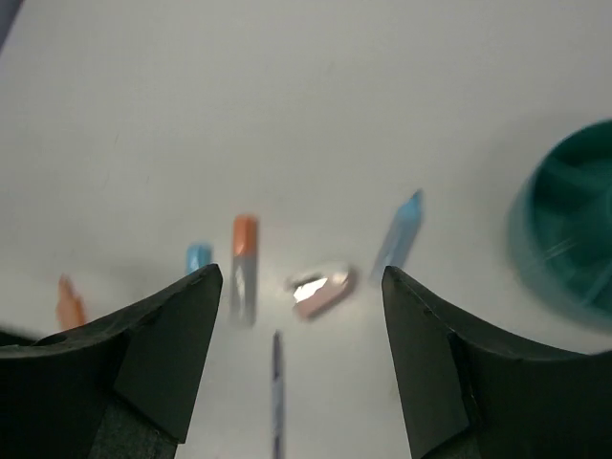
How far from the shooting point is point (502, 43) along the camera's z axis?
0.398m

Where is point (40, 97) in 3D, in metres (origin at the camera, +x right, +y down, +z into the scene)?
(-0.415, -0.196, 0.561)

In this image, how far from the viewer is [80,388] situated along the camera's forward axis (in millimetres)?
62

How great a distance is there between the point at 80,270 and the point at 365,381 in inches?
14.47

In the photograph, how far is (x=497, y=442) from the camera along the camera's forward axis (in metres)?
0.061

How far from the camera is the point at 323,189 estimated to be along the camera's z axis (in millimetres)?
407

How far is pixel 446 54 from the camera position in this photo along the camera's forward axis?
411 millimetres

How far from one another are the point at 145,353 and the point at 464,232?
0.329m

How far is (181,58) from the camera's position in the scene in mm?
509

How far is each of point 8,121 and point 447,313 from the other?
710mm

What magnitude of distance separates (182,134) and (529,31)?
414 mm

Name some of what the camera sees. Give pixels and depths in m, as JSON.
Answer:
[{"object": "teal container", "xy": [569, 230], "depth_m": 0.283}, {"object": "blue highlighter", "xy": [399, 234], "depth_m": 0.364}, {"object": "orange-capped marker", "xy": [244, 269], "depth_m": 0.395}]

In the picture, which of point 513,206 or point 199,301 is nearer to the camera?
point 199,301

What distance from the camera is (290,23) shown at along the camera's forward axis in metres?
0.477

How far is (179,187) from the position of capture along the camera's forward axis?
1.494ft

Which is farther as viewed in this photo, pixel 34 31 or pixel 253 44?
pixel 34 31

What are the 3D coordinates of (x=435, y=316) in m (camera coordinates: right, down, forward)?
(0.030, 0.022, 0.093)

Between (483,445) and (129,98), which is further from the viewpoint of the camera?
(129,98)
